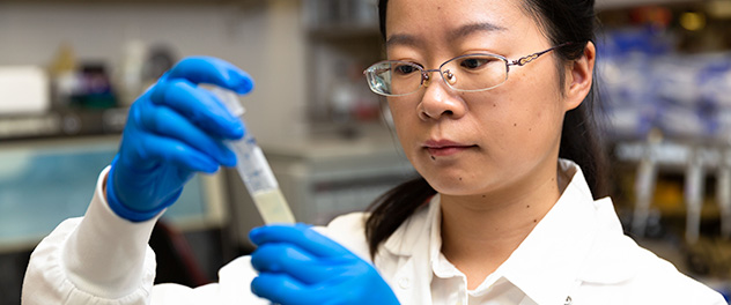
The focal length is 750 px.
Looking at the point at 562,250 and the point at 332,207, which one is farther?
the point at 332,207

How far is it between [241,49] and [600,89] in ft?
8.93

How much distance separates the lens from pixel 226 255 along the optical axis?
10.5 ft

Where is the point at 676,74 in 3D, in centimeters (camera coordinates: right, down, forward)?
(96, -24, 233)

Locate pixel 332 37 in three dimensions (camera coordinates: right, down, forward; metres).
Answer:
(-0.18, -0.64, 4.17)

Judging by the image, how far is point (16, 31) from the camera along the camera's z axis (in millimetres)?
3248

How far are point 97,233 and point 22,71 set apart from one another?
2.22 m

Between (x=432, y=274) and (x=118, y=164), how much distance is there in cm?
49

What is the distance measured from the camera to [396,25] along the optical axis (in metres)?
1.06

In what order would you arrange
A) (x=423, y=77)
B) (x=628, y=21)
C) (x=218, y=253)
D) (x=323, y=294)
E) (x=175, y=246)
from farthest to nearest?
(x=218, y=253), (x=628, y=21), (x=175, y=246), (x=423, y=77), (x=323, y=294)

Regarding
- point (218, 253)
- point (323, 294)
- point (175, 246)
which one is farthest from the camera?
point (218, 253)

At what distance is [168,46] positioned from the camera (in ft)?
11.9

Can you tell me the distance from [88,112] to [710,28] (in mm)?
2308

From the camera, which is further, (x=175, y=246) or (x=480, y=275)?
(x=175, y=246)

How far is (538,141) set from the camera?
3.41 ft

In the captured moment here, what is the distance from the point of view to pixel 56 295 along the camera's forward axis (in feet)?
3.10

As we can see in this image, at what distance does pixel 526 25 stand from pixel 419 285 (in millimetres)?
408

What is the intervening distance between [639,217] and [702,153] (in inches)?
12.9

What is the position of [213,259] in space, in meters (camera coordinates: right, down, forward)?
(-0.65, 0.45, 3.18)

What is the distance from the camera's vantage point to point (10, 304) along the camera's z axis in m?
2.70

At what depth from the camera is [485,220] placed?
1140 mm

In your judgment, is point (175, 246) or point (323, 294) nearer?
point (323, 294)

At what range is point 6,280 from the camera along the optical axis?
2.69 meters
